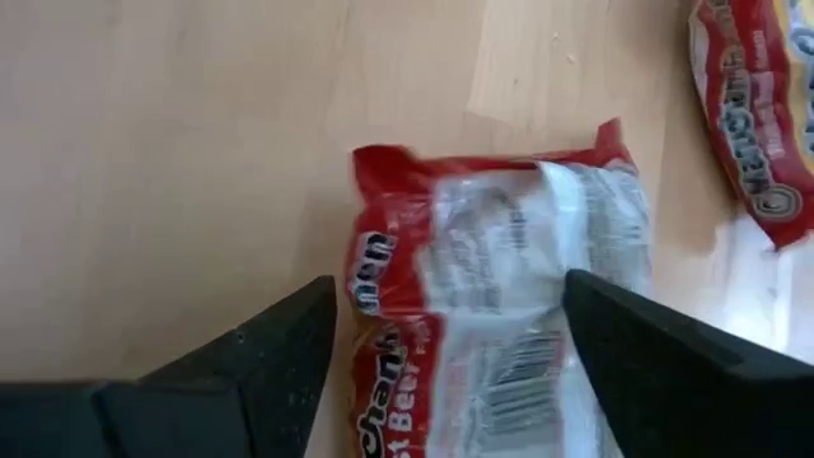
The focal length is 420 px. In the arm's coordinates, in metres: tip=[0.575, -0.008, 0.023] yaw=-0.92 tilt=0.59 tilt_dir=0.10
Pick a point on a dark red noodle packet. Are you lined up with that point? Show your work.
Dark red noodle packet: at (495, 280)
Spot straight below the gripper: (443, 300)
Error right in the picture ~ 0.009 m
Error up in the picture ~ 0.005 m
Picture right, in the arm's axes = (cos(yaw), sin(yaw)) = (cos(-0.92), sin(-0.92)) = (0.606, -0.796)
Picture up, in the arm's axes = (-sin(yaw), cos(yaw)) = (0.796, 0.606)
Move = error right * picture right + error up * picture up = 0.009 * (0.606, -0.796) + 0.005 * (0.796, 0.606) = (0.009, -0.004) m
Goal = tip + move = (0.575, -0.008) + (0.009, -0.004) = (0.584, -0.012) m
Distance to move = sqrt(0.009**2 + (-0.004)**2) = 0.010 m
Lined up (within 0.02 m)? 0.010 < 0.02, so yes
